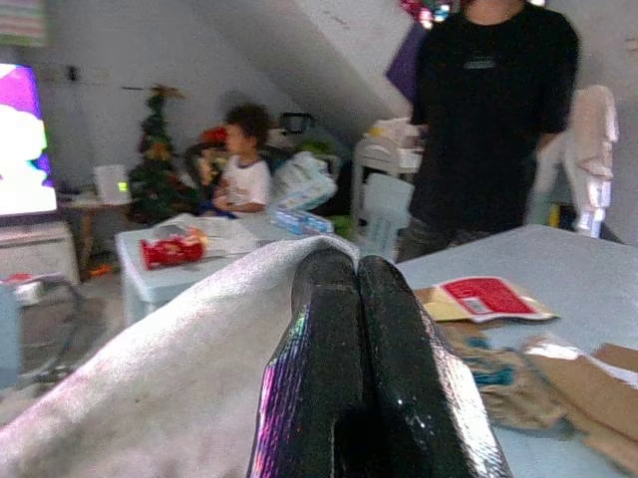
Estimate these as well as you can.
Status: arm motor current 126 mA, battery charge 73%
What depth would a depth sensor at the camera report for point (540,30) (cm)? Use a full sentence.
=> In this image, the depth of point (540,30) is roughly 89.7cm.
Compare point (512,77) with point (341,249): which one is closer to the camera? Use a full sentence.
=> Checking point (512,77) against point (341,249), the one with less depth is point (341,249).
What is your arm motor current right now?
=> 126 mA
what depth is the point near (150,368) at
In cm, please. Use a full sentence.
=> The point near (150,368) is at a depth of 9.8cm.
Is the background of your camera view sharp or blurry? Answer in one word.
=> Blurry
Say which is more distant from the camera: point (345,342) or point (457,305). Use a full sentence.
=> Of point (345,342) and point (457,305), the one sitting further away is point (457,305).
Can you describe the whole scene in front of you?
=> I see a room with a sloped wall, with a person in a black T-shirt standing behind a table and a curly-haired child at another table. A lit screen and a small decorated tree are on the left. Dark gripper fingers are in the foreground, with a red and tan packet and some brown material on the table to their right.
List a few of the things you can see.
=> Tables, a screen, a small decorated tree, people, packaging
